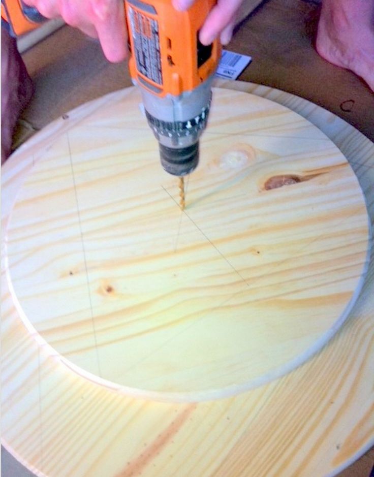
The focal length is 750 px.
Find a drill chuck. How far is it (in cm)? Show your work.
Location: (180, 127)
Opposite edges: (173, 175), (184, 93)
Span in pixels = √((184 - 173)² + (175 - 93)²) = 83 px
True span ≈ 8.3 cm
Depth = focal length × true span / span in pixels = 750 × 8.3 / 83 = 75.0 cm
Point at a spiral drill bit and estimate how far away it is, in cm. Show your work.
Location: (182, 193)
Opposite edges: (181, 177), (182, 210)
Span in pixels = √((182 - 181)² + (210 - 177)²) = 33 px
True span ≈ 3.8 cm
Depth = focal length × true span / span in pixels = 750 × 3.8 / 33 = 86.4 cm
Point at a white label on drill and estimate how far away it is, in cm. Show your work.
Location: (146, 45)
Opposite edges: (136, 10), (155, 82)
Span in pixels = √((155 - 136)² + (82 - 10)²) = 74 px
True span ≈ 7.0 cm
Depth = focal length × true span / span in pixels = 750 × 7.0 / 74 = 70.9 cm
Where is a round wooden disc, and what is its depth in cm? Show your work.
Location: (192, 258)
Opposite edges: (9, 266), (367, 233)
Span in pixels = √((367 - 9)² + (266 - 233)²) = 360 px
True span ≈ 41.0 cm
Depth = focal length × true span / span in pixels = 750 × 41.0 / 360 = 85.4 cm
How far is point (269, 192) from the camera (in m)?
0.906
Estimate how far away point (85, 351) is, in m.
0.791
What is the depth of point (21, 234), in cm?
88.8
